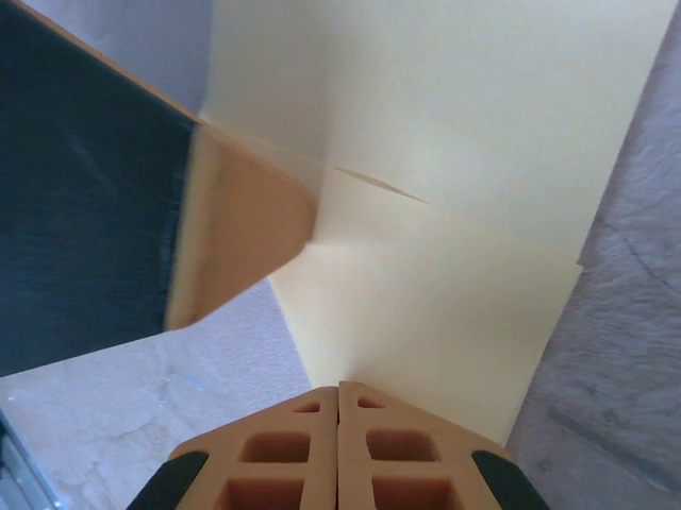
Q: Estimate how far from the lens the spot at (x=571, y=343) is. Give it in cm. Leave out the unit.
A: 7.4
Q: how much further back is the spot at (x=430, y=325) compared to the spot at (x=134, y=315)
Give it in cm. Leave out the unit.
A: 2.1
Q: From the camera's point of view, is the spot at (x=186, y=260) more than 4 cm away? Answer yes or no.
A: yes
Q: Is the spot at (x=32, y=415) nearer the camera than the spot at (x=494, y=177), or is it the reverse?
A: spot at (x=494, y=177)
Q: Say the depth of the spot at (x=498, y=70). Give it in cm. Leave out the unit.
A: 7.4
Q: Distance, the spot at (x=186, y=260) to the spot at (x=571, y=343), in cm? Leave out the unit.
A: 6.9
